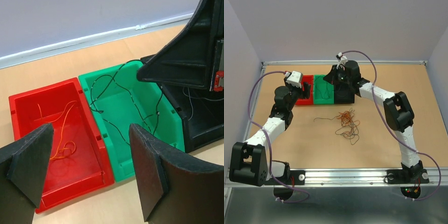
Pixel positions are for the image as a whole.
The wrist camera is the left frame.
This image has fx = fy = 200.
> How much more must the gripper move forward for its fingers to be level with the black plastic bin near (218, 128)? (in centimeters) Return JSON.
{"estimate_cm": 9.1}
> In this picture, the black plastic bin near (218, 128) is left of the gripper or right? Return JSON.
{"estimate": "right"}
